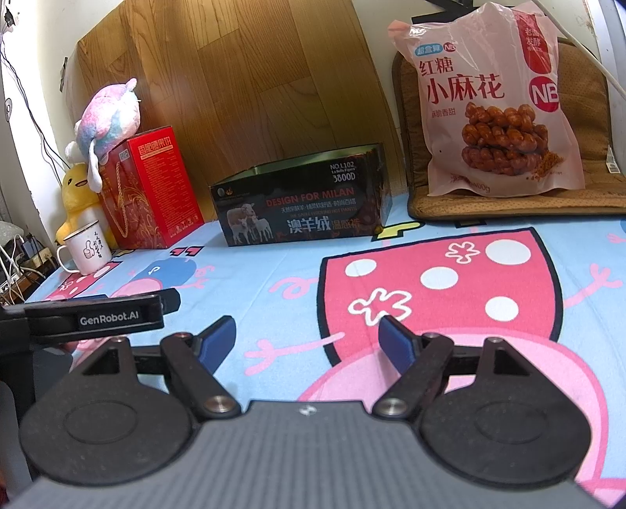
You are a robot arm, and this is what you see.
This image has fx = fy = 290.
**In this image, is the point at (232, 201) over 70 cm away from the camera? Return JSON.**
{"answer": false}

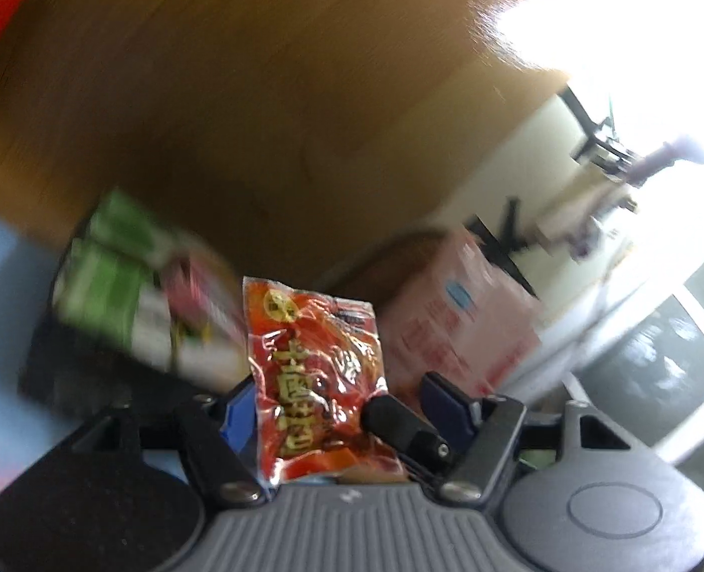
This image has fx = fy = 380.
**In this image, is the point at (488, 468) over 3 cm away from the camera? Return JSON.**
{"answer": true}

